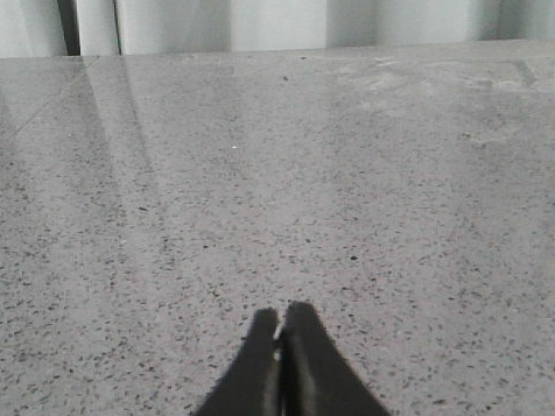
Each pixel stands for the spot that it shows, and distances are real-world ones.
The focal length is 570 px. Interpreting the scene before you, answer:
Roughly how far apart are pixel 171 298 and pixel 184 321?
0.68 inches

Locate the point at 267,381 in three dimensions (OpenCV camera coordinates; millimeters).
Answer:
(-1, 25, 85)

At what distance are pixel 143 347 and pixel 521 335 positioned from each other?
0.148 m

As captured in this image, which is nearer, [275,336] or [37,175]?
[275,336]

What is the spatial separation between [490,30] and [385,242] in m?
0.458

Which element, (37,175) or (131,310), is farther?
(37,175)

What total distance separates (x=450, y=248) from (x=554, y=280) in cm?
4.7

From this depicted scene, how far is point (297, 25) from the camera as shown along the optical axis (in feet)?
2.067

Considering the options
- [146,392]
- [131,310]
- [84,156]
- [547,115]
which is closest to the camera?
[146,392]

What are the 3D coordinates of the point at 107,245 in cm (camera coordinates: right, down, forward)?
(-8.7, 1.9, 29.6)

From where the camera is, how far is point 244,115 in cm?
45.9

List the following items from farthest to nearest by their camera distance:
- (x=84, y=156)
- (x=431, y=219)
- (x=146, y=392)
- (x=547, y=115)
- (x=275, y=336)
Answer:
(x=547, y=115) → (x=84, y=156) → (x=431, y=219) → (x=146, y=392) → (x=275, y=336)

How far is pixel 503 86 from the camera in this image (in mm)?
498

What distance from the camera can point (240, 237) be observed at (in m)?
0.298

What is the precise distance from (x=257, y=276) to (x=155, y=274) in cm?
4.8

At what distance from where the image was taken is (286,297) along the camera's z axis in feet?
0.830

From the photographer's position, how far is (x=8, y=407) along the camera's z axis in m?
0.206

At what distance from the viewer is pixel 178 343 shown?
230 mm

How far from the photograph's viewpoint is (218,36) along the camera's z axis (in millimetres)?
642

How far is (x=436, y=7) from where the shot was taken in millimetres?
623

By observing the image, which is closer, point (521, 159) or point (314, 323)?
point (314, 323)

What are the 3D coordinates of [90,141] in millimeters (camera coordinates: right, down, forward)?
(-137, -49, 423)

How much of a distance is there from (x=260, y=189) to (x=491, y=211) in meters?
0.131
